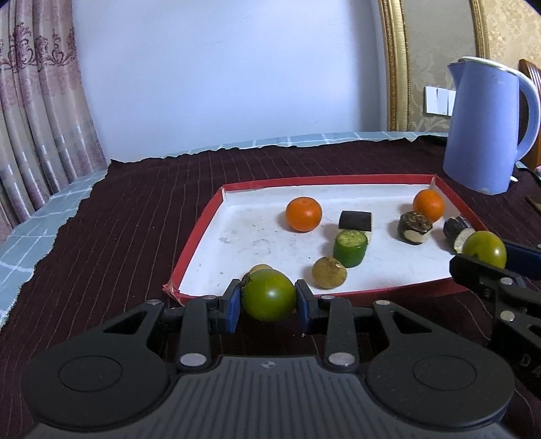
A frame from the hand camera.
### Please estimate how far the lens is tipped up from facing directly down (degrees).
56 deg

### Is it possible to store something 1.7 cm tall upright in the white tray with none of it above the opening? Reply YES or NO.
YES

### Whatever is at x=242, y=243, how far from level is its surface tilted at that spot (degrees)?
1 deg

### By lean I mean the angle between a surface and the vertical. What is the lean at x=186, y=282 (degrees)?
19 deg

